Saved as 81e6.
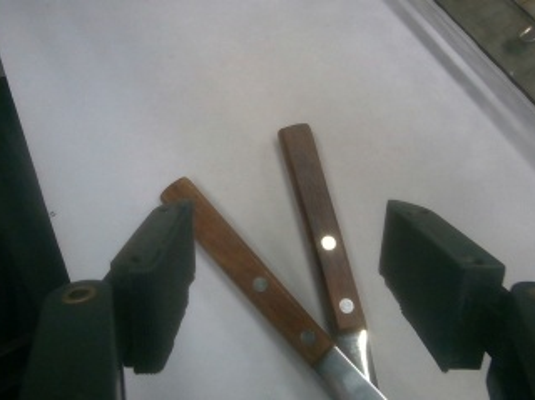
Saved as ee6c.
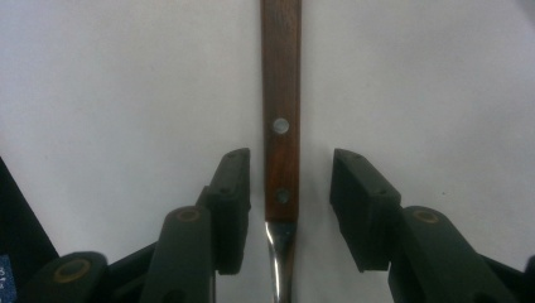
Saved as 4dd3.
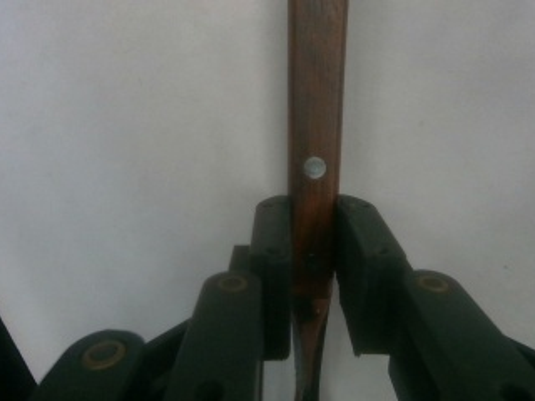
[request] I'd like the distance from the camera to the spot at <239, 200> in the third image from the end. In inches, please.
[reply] About 7 inches
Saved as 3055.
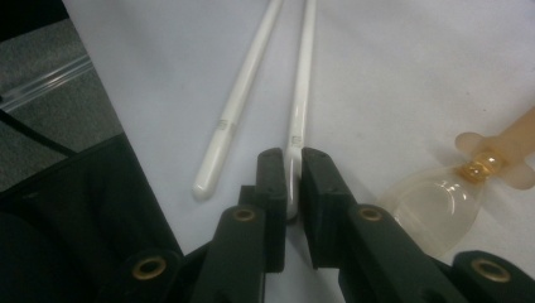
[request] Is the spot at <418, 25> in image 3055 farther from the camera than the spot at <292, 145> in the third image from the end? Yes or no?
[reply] Yes
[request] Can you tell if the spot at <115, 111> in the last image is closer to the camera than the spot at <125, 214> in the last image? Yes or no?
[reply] Yes
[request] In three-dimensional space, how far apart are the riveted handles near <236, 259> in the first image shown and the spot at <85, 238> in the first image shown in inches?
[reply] About 3 inches
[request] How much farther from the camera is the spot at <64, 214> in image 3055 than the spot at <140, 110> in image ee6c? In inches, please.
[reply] 2 inches
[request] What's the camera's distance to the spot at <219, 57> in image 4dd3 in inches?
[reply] About 5 inches
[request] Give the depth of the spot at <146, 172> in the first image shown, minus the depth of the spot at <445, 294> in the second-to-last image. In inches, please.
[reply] 5 inches
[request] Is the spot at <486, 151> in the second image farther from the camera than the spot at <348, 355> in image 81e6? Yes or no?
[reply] No
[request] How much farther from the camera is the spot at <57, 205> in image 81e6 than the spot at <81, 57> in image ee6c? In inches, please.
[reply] 2 inches
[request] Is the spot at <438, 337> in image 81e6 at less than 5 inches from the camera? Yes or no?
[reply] Yes
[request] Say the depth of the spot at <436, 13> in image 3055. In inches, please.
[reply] About 6 inches
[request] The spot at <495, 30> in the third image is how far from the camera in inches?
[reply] About 4 inches
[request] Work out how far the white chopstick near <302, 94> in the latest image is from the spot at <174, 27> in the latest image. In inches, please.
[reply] About 4 inches
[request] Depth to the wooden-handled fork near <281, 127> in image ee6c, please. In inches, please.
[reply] About 3 inches
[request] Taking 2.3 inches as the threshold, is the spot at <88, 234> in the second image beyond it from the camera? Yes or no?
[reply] Yes
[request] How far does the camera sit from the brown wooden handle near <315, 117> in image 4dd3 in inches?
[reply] About 3 inches
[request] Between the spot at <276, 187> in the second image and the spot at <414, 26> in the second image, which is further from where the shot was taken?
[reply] The spot at <414, 26> in the second image
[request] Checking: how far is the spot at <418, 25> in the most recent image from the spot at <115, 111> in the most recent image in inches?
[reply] About 7 inches
